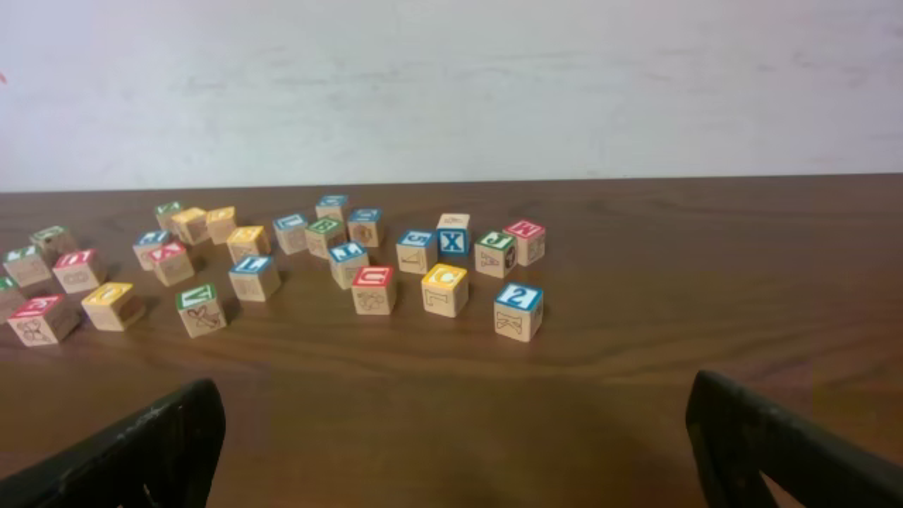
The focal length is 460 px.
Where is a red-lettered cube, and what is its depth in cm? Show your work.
Position in the image: (374, 280)
Edge pixels: (373, 267), (373, 313)
Size in the image = 313 - 267 = 46 px
Actual size: about 3.9 cm
Depth = focal length * actual size / size in the image = 460 * 3.9 / 46 = 39.0 cm
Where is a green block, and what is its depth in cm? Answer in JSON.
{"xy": [199, 295], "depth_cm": 37.7}
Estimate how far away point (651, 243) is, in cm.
45.5
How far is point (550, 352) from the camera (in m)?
0.34
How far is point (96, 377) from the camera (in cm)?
34.9
